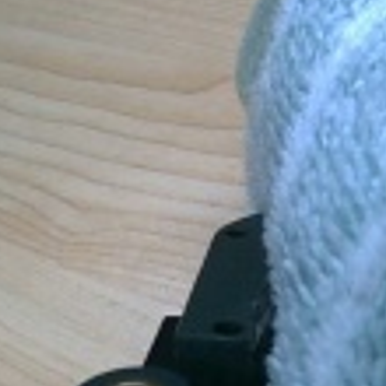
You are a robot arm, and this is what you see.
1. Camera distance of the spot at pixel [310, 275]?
8.0 cm
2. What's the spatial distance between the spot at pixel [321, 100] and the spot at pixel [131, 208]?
13.4 cm
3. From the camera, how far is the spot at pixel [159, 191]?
21.8 cm
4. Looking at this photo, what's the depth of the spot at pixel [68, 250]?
21.0 cm
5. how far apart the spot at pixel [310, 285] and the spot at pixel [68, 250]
13.8 cm
